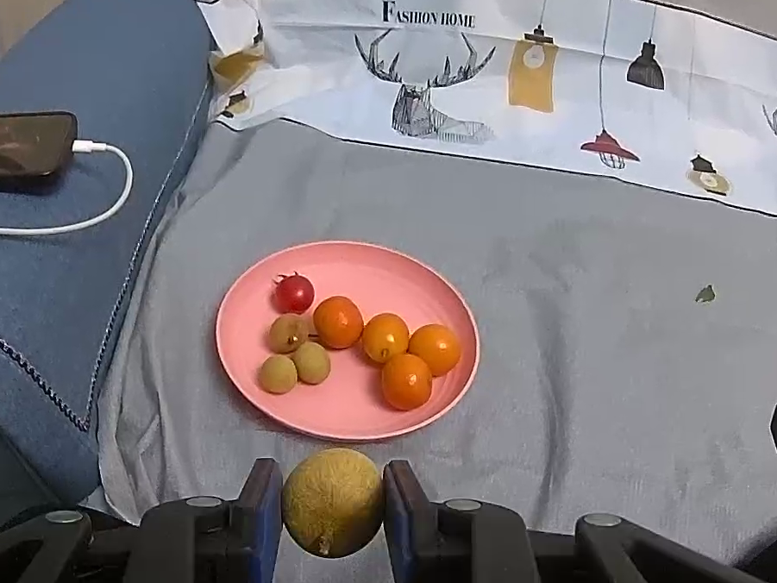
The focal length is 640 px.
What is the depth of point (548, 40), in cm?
76.1
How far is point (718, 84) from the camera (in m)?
0.76
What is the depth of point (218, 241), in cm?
55.9
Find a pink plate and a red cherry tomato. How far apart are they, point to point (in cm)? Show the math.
Pink plate: at (379, 278), depth ≈ 54.4 cm
Red cherry tomato: at (292, 293), depth ≈ 51.0 cm
Difference in the image plane ≈ 7.2 cm
Depth difference = 54.4 - 51.0 = 3.4 cm
Straight-line distance = sqrt(difference in the image plane^2 + depth difference^2) = sqrt(7.2^2 + 3.4^2) = 8.0 cm
